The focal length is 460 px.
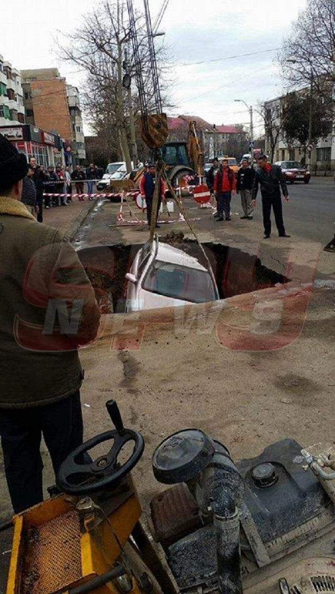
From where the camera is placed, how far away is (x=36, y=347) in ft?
6.34

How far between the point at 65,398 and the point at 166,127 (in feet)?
17.6

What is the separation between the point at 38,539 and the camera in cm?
144

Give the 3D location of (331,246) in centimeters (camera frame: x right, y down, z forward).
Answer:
(307, -94, 859)

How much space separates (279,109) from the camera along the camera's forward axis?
5959cm

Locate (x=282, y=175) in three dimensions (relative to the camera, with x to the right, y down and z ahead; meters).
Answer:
(2.67, -2.82, 10.63)

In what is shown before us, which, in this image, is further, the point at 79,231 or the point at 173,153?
the point at 173,153

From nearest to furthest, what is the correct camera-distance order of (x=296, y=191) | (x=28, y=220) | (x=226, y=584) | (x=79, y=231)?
(x=226, y=584), (x=28, y=220), (x=79, y=231), (x=296, y=191)

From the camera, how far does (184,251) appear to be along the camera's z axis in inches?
360

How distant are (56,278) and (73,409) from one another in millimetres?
641

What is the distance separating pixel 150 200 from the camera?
1390cm

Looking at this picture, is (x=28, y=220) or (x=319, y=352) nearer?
(x=28, y=220)

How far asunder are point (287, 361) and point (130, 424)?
1706 millimetres

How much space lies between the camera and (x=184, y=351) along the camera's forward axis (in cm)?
476

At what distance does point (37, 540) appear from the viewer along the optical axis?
56.6 inches

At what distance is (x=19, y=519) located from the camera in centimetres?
143

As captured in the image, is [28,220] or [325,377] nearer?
[28,220]

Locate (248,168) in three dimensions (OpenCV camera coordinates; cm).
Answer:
(254, -404, 1441)

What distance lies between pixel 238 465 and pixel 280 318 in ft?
11.8

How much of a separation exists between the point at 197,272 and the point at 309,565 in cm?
566

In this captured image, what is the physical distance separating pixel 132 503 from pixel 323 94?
4303 centimetres

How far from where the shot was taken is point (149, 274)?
682 cm

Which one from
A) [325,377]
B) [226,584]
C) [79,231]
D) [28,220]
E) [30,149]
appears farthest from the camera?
[30,149]
